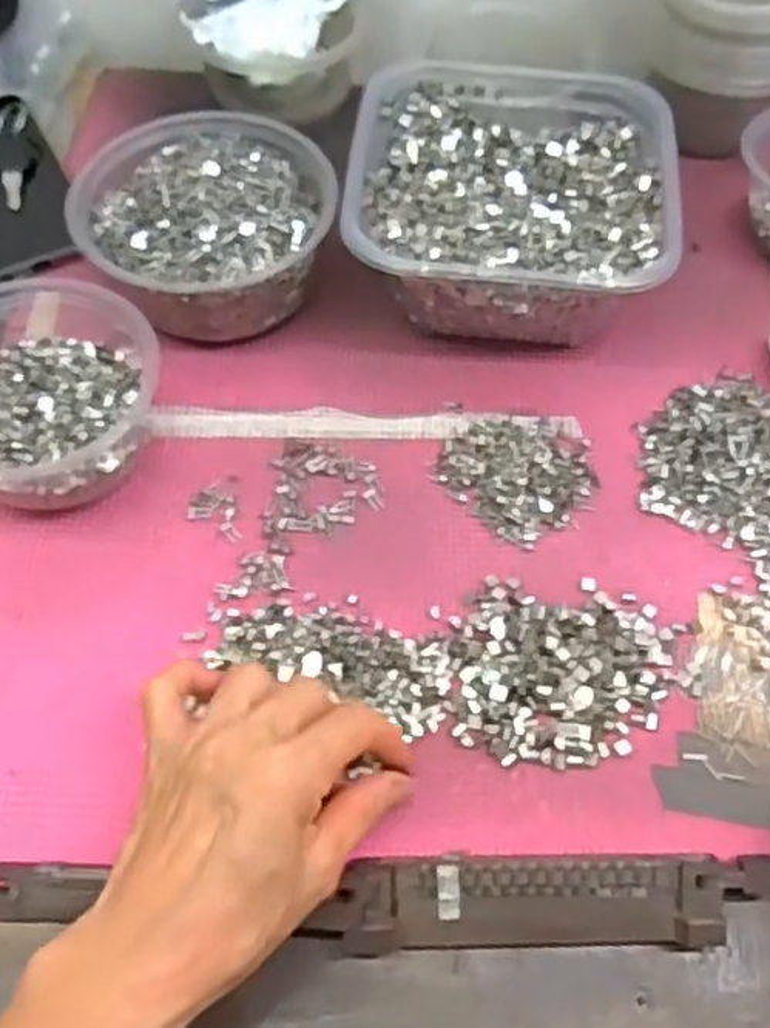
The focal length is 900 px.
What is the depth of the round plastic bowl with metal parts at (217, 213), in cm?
50.4
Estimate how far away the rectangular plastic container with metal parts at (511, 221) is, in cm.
52.2
